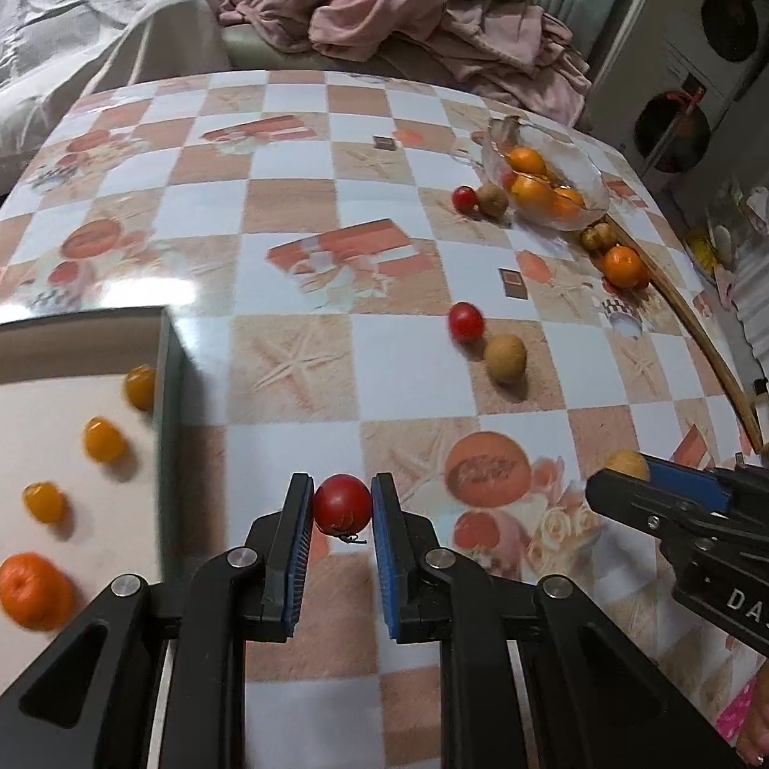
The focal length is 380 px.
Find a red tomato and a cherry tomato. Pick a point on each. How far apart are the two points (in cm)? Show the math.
Red tomato: pixel (464, 198), depth ≈ 25.5 cm
Cherry tomato: pixel (340, 504), depth ≈ 11.2 cm
Gap across the image ≈ 20.0 cm
Depth gap = 25.5 − 11.2 = 14.3 cm
Total distance = √(gap across the image² + depth gap²) = √(20.0² + 14.3²) = 24.6 cm
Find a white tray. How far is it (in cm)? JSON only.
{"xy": [30, 380], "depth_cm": 17.0}
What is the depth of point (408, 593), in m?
0.07
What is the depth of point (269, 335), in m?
0.20
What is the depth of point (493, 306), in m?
0.23
